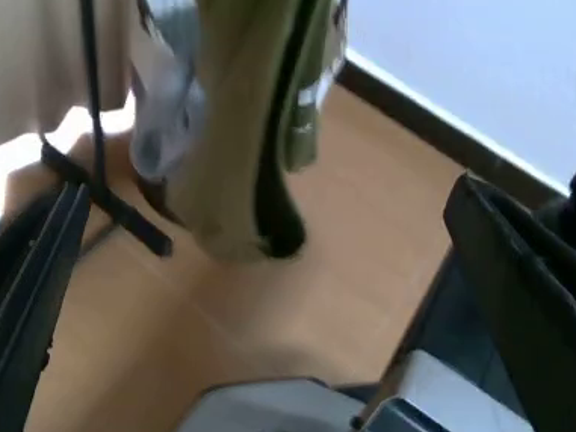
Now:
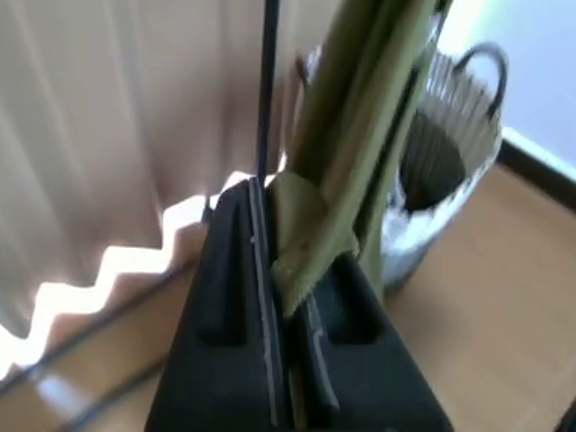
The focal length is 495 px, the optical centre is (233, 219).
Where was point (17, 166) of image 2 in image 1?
out of view
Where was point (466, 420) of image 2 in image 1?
[325, 340]
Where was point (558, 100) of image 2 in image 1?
[397, 21]
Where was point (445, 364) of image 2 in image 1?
[308, 290]
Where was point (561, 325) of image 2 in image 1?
[408, 238]
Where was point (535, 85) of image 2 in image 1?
[377, 6]
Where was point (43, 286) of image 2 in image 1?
out of view
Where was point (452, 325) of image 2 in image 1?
[311, 248]
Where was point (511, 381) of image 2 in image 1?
[367, 295]
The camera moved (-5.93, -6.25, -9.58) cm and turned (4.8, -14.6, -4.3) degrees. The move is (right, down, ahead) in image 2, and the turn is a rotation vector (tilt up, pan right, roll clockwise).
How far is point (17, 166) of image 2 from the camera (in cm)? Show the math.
Match in image 1: out of view, so can't triangulate
Depth: about 82.4 cm
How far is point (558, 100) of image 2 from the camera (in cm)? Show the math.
Match in image 1: (397, 21)
Lens distortion: small
Without the rotation = (397, 21) rotated by (-4.8, 14.6, 4.3) degrees = (561, 64)
Disparity in y = 64 - 100 = -36 px
Pixels from centre = 64 - 219 = -155 px
Depth = (focal length * move down - pixels from centre * move ahead) / disparity = (495 * (-6.25) - (-155) * (-9.58)) / (-36) = (-3093.75 - 1484.9) / (-36) = -4578.65 / (-36) = 127.2 cm
